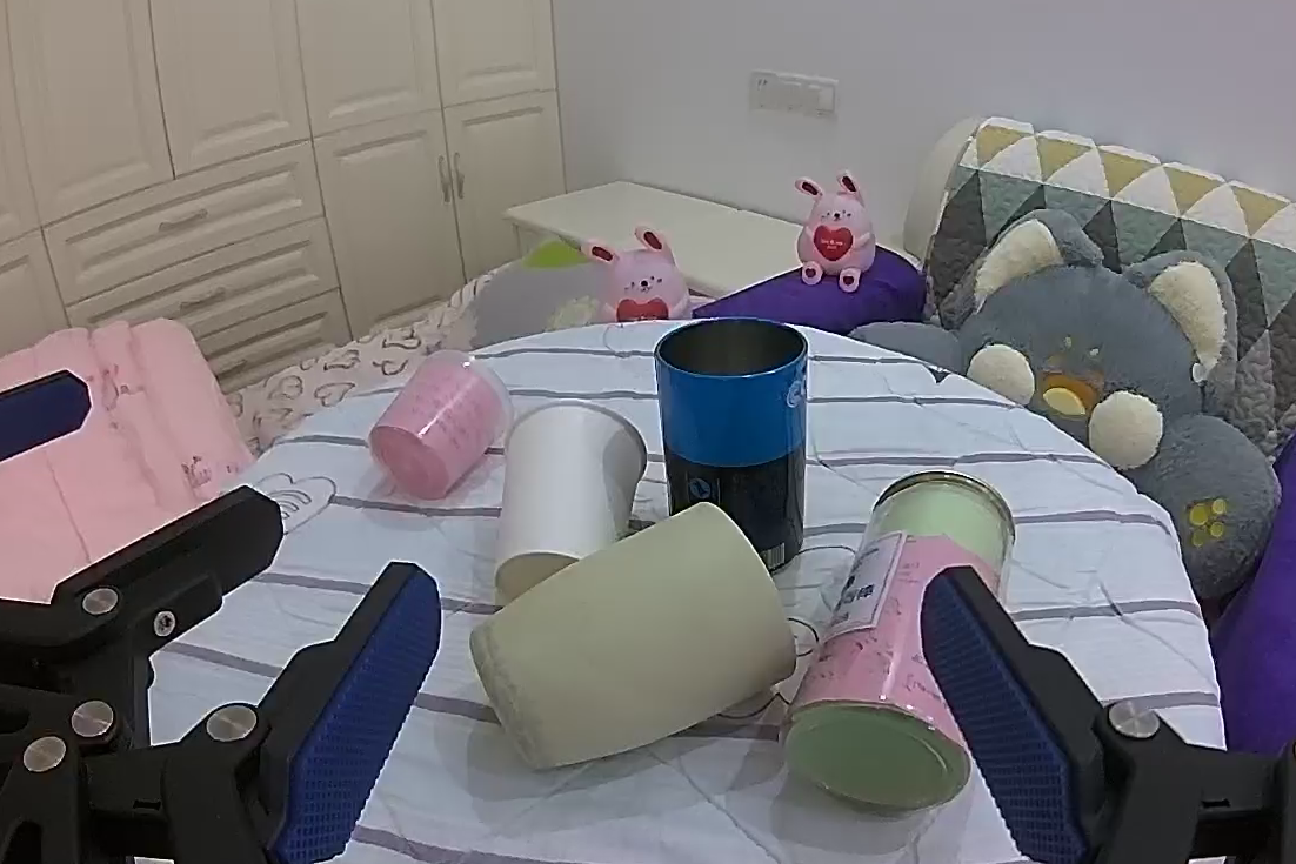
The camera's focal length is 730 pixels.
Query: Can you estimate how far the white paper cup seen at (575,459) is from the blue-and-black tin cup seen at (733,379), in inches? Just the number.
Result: 3.3
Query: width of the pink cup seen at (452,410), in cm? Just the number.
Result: 8.3
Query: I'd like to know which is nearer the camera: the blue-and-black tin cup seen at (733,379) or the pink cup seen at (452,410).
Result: blue-and-black tin cup
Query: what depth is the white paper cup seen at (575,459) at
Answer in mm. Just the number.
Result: 322
